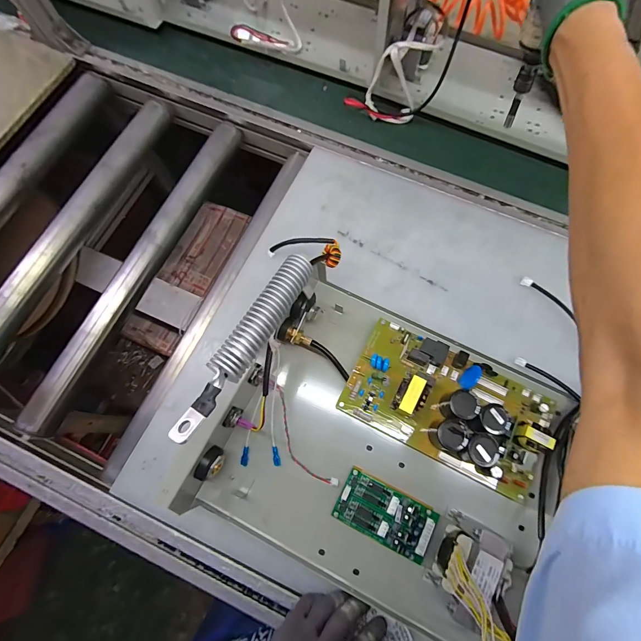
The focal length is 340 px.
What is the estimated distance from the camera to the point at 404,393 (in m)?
0.38

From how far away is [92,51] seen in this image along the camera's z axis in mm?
681

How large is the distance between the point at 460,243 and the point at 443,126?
221mm

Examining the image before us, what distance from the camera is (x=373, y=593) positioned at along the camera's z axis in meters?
0.37

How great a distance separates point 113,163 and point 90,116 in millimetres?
180

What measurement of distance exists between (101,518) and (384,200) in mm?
601

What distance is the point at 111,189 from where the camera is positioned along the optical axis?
0.64 metres

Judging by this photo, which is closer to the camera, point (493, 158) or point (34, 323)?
point (493, 158)

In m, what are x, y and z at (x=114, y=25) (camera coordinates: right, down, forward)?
(-0.383, -0.558, 0.694)

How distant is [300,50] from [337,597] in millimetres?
855

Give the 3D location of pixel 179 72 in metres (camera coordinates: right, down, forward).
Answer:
(-0.258, -0.468, 0.677)

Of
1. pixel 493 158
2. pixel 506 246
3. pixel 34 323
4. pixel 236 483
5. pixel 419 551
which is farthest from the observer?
pixel 34 323

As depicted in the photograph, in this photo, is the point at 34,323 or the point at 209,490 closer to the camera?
the point at 209,490

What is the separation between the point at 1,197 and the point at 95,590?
1.07 m

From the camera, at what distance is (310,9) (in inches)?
26.10

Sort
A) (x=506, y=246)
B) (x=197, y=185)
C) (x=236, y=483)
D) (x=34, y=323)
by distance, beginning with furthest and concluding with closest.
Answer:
(x=34, y=323), (x=197, y=185), (x=506, y=246), (x=236, y=483)

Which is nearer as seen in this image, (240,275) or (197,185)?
(240,275)

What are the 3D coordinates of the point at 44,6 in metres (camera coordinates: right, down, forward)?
(-0.463, -0.534, 0.635)

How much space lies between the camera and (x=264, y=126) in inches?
24.81

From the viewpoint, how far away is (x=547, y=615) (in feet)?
0.49

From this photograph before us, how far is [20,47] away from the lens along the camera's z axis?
2.283 feet

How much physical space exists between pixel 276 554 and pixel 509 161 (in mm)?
674

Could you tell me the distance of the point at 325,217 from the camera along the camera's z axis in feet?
1.84
